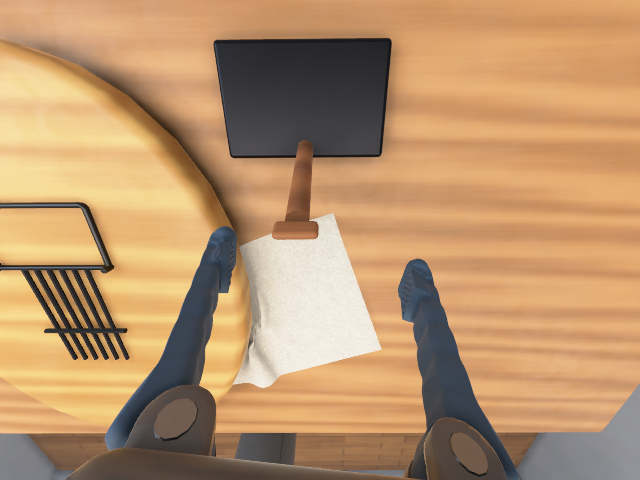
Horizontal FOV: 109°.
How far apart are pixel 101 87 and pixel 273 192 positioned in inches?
6.69

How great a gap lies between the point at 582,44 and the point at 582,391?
53.2 cm

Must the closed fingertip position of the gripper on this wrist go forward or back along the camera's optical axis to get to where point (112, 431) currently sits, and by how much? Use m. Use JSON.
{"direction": "back", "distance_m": 0.120}

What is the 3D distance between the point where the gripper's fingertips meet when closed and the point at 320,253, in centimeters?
12.4

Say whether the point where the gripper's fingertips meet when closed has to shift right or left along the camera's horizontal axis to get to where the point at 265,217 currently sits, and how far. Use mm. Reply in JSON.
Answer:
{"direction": "left", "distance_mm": 67}

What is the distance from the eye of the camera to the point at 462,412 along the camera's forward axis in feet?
0.244

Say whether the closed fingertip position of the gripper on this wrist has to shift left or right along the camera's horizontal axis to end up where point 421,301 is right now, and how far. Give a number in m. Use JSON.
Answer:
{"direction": "right", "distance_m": 0.059}

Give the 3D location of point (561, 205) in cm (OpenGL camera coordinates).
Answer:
(28.7, 4.1, -27.5)

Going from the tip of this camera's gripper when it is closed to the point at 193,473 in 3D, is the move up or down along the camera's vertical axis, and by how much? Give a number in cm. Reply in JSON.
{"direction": "down", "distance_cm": 2.7}

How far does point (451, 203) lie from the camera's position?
0.900 ft

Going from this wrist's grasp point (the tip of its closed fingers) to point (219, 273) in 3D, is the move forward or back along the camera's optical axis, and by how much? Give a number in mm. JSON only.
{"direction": "back", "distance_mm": 43}

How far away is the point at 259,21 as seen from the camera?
0.209 m

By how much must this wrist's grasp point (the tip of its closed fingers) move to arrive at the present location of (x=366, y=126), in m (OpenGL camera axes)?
(0.045, 0.128, -0.053)

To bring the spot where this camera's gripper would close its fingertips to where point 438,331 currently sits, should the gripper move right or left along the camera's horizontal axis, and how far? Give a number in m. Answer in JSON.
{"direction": "right", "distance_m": 0.055}

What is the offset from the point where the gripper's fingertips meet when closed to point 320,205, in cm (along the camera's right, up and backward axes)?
(0.0, 5.7, -10.0)

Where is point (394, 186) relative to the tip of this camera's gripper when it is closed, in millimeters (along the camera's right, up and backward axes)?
(85, 78, -91)

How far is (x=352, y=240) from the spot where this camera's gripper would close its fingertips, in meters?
0.125

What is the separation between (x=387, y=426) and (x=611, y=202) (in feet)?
1.604

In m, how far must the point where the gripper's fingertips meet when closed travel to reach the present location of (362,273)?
0.150

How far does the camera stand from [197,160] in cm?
25.6
